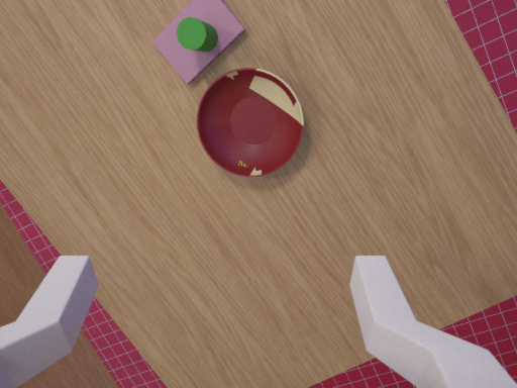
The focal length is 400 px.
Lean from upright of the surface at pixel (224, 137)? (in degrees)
56

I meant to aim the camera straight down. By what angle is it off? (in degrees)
19

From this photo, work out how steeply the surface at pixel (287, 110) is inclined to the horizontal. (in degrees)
37

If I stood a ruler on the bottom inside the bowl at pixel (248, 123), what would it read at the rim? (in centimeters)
2.1

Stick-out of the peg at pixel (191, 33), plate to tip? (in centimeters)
3.6

